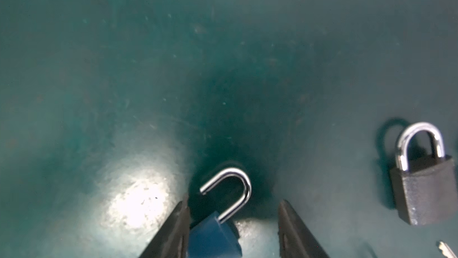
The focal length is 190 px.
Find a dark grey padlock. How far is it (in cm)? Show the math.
Pixel: (423, 189)
Edges: (413, 123), (432, 223)
Span in the image = sqrt((432 - 413)**2 + (223 - 123)**2) = 102 px
True span ~ 5.2 cm
Depth = focal length * true span / span in the image = 190 * 5.2 / 102 = 9.7 cm
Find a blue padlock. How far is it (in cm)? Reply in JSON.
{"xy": [211, 244], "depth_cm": 9.3}
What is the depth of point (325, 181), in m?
0.107
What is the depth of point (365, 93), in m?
0.105
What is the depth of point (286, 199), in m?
0.106
